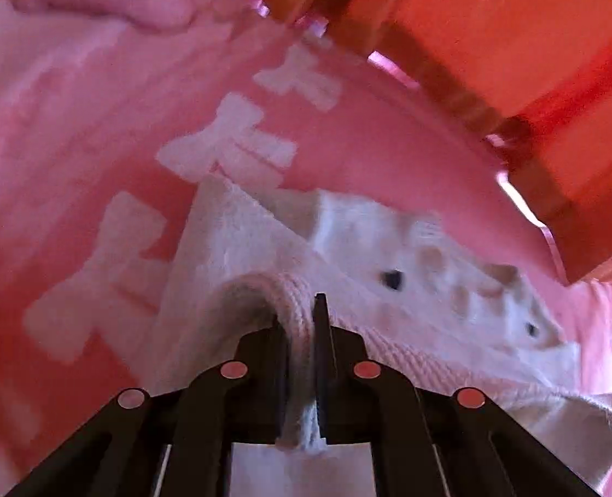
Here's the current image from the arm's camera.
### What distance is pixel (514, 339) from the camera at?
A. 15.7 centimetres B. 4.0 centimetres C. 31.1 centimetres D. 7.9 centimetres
C.

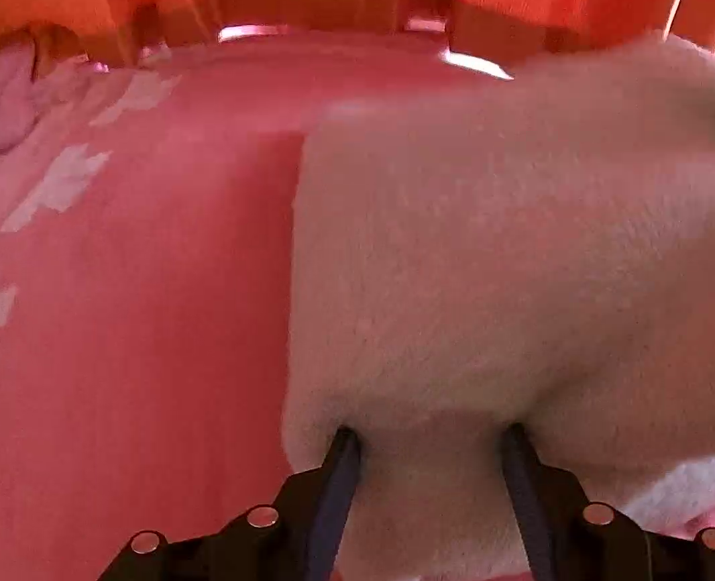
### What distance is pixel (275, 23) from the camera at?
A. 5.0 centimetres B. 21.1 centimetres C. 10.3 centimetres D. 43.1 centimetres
D.

